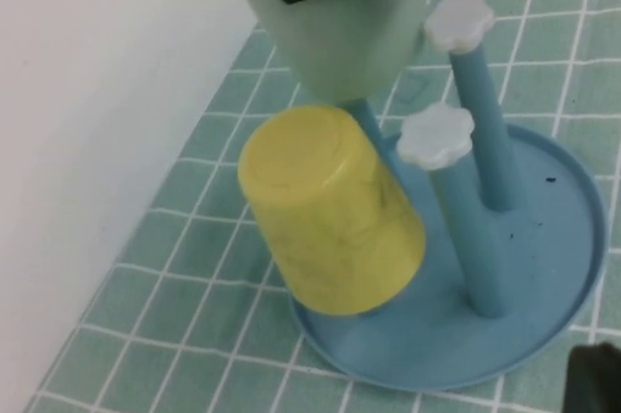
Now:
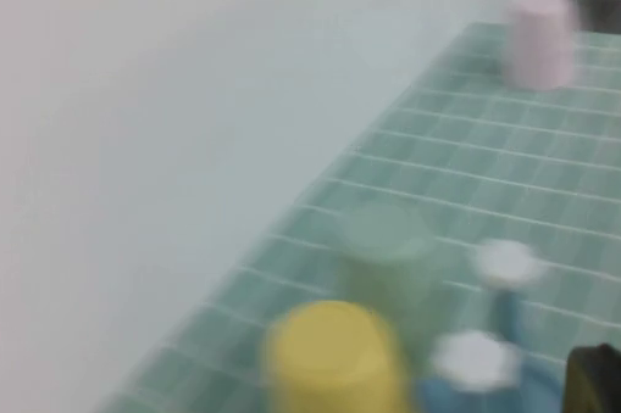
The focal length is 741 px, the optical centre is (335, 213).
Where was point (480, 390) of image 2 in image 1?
[456, 162]
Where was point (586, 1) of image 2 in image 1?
out of view
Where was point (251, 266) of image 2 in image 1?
[217, 105]
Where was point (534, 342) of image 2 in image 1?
[518, 104]
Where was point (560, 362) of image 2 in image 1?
[547, 116]
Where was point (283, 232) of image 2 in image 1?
[240, 61]
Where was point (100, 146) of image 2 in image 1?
[4, 16]
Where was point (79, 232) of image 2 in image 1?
[16, 113]
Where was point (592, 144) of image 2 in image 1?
out of view
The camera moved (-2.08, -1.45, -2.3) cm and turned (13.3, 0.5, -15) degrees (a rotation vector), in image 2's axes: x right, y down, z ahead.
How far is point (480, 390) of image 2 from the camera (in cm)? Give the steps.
Match in image 1: (456, 162)
Lens distortion: small
Without the rotation = (456, 162) rotated by (-13.3, -0.5, 15) degrees = (438, 366)
Shift in x = 438 - 480 = -42 px
Pixels from centre = 438 - 335 = 103 px
Depth = (focal length × move right - pixels from centre × move ahead) / shift = (741 × (-2.08) - 103 × (-2.3)) / (-42) = (-1541.28 - (-236.9)) / (-42) = -1304.38 / (-42) = 31.1 cm
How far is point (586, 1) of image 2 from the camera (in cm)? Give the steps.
Match in image 1: out of view, so can't triangulate
Depth ≈ 99.0 cm
